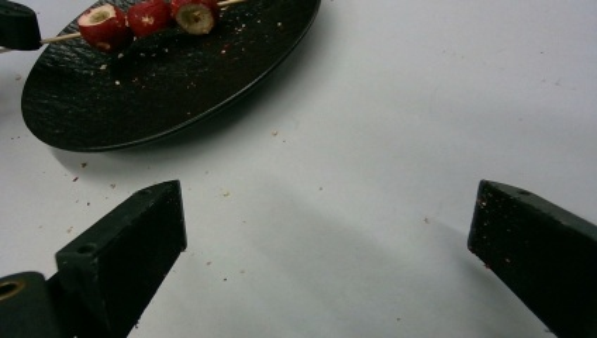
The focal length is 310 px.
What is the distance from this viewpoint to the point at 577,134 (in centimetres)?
11.9

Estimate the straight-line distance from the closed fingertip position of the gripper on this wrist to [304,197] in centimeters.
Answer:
2.2

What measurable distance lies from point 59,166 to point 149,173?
69mm

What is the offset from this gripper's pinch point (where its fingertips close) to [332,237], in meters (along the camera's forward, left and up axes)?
(0.008, -0.005, -0.020)

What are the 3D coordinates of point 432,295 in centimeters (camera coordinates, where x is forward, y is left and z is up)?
(10.1, -4.5, -4.2)

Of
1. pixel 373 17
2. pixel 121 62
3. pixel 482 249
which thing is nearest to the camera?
pixel 482 249

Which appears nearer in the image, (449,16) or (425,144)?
(425,144)

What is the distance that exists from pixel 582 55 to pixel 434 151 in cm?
8.4

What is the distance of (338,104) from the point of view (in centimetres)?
15.8

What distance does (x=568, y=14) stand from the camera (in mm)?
154

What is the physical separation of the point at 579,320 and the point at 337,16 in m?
0.20

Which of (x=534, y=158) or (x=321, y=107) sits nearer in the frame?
(x=534, y=158)

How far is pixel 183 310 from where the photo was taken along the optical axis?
11.8 cm

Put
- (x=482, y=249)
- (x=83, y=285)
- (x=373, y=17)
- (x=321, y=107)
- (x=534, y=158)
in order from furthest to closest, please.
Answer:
1. (x=373, y=17)
2. (x=321, y=107)
3. (x=534, y=158)
4. (x=482, y=249)
5. (x=83, y=285)

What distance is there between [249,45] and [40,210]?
151 millimetres

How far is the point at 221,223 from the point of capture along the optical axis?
0.14 meters

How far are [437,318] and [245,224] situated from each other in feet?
0.26

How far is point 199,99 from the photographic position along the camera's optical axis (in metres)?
0.16

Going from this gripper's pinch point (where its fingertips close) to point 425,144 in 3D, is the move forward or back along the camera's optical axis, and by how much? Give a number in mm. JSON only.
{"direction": "forward", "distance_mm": 21}

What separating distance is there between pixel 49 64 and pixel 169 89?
110mm

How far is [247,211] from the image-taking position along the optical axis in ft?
0.45

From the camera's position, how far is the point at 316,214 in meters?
0.13

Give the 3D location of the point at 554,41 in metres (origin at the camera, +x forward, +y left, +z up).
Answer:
(0.147, -0.124, 0.062)

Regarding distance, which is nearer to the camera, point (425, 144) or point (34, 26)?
point (425, 144)

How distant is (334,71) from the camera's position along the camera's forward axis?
0.568 feet

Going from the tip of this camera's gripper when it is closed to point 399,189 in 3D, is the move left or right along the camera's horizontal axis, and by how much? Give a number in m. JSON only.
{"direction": "right", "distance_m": 0.032}

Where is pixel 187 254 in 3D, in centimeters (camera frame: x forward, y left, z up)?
(13.1, 4.7, -3.7)
